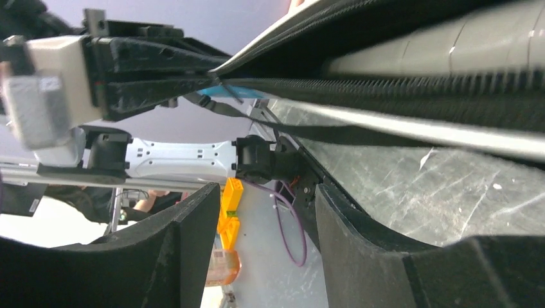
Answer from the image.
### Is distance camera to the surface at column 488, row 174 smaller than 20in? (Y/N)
Y.

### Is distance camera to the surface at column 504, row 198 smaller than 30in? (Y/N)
Y.

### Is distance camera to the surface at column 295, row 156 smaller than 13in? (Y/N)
N.

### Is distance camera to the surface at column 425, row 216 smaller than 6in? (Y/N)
N.

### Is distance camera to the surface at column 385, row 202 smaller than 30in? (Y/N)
Y.

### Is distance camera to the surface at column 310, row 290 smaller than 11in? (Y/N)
N.

